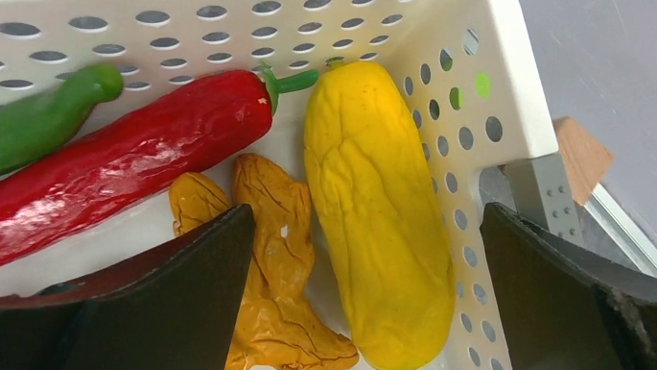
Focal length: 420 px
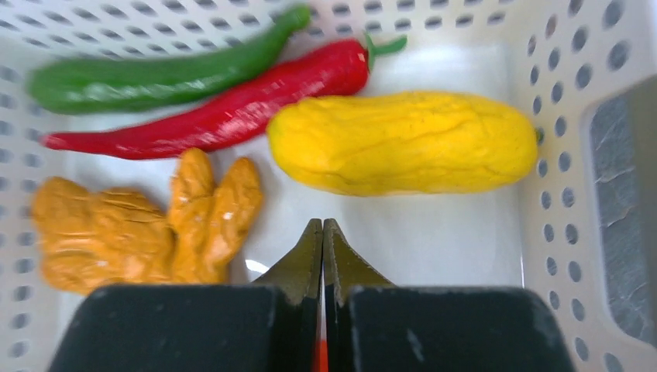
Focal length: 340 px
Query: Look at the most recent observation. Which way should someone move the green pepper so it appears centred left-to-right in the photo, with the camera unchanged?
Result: right
